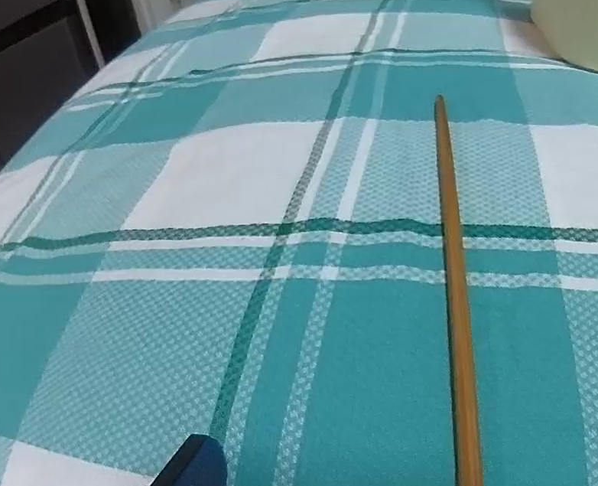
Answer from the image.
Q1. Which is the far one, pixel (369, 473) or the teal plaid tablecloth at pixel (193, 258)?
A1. It's the teal plaid tablecloth at pixel (193, 258).

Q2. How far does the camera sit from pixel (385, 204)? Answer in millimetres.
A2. Around 173 millimetres.

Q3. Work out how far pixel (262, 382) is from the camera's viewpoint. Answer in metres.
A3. Estimated at 0.129 metres.

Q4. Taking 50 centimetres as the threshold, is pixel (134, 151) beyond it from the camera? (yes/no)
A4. No

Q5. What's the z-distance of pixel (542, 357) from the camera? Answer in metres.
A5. Somewhere near 0.112 metres.

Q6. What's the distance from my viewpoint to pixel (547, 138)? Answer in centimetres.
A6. About 18.8 centimetres.

